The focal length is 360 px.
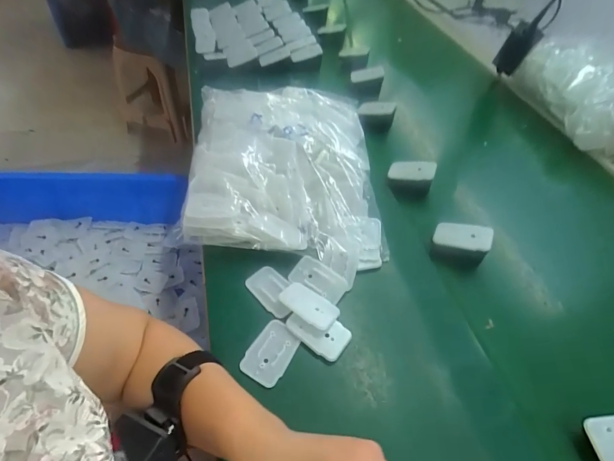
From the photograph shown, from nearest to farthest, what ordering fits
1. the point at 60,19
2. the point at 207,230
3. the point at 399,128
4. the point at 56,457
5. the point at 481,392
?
1. the point at 56,457
2. the point at 481,392
3. the point at 207,230
4. the point at 399,128
5. the point at 60,19

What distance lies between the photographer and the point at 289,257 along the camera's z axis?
0.462 meters

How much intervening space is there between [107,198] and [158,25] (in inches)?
29.96

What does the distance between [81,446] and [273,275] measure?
0.272 m

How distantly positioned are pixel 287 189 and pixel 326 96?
220 millimetres

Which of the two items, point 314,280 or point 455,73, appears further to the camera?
point 455,73

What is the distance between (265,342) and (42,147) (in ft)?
6.196

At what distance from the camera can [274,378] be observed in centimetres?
37.4

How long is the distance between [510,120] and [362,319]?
55.4 cm

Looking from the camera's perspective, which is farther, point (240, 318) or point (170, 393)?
point (240, 318)

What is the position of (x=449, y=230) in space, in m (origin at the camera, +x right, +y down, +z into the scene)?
(0.185, 0.000, 0.486)

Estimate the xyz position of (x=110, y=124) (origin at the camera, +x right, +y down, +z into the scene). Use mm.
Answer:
(-900, -482, 1598)

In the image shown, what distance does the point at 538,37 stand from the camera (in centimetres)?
66.6

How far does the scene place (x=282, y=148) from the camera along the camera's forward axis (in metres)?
0.506

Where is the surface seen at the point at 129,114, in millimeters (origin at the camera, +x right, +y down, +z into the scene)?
(-767, -497, 1509)

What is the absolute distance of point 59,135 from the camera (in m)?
1.706

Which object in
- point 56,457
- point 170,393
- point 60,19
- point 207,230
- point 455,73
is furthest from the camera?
point 60,19

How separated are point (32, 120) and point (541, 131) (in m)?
2.075

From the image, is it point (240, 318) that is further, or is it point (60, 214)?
point (60, 214)

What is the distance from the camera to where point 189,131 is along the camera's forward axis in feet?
4.839

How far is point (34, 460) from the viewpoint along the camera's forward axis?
180 millimetres

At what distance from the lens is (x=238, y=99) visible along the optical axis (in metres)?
0.567

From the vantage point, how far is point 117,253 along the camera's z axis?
0.715 m
